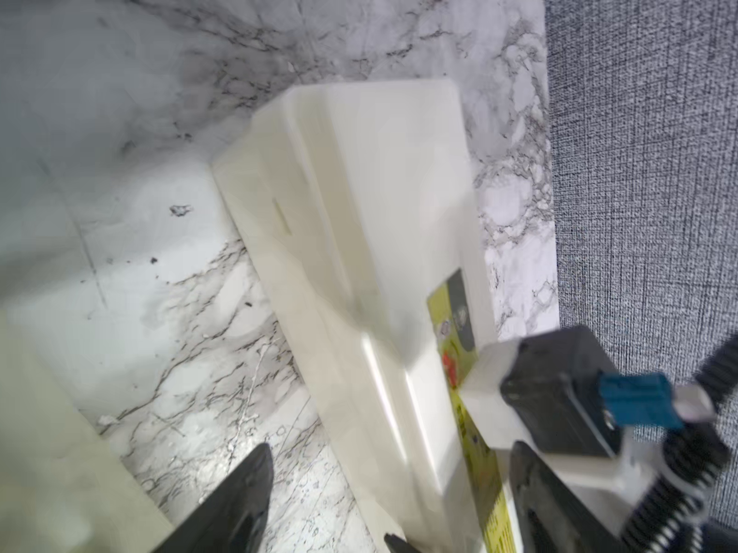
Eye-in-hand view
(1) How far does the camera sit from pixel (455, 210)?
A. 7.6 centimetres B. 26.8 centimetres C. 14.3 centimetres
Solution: C.
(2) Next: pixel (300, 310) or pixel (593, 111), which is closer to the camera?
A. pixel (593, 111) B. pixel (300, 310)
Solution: B.
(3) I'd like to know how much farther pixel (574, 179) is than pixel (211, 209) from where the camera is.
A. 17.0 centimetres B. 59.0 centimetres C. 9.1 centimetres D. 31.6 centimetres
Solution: D.
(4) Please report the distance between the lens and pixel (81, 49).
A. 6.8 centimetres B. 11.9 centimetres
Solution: B.
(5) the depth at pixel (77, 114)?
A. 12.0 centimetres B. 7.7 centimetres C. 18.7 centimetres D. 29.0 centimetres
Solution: A.
